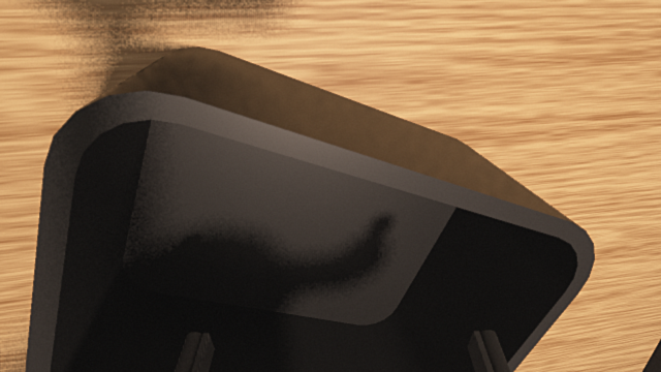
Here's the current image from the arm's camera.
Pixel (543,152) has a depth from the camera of 8 inches.
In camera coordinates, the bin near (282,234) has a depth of 7 inches.
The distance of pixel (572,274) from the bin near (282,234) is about 5 inches.
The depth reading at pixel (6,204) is 6 inches.
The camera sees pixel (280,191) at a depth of 7 inches.
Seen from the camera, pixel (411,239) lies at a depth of 8 inches.
